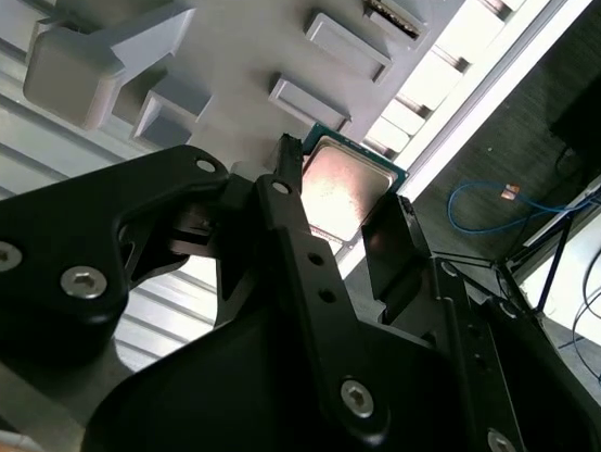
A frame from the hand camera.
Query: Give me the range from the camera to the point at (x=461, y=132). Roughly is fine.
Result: ~32 centimeters
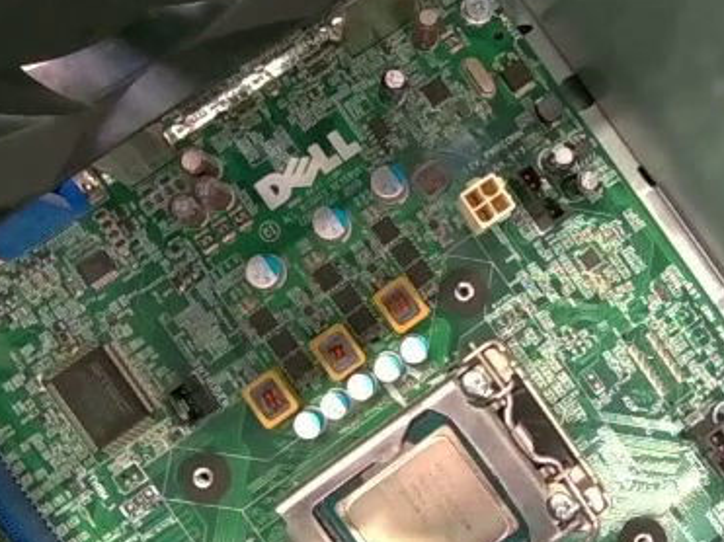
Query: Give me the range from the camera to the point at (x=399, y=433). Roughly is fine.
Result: ~18 centimeters
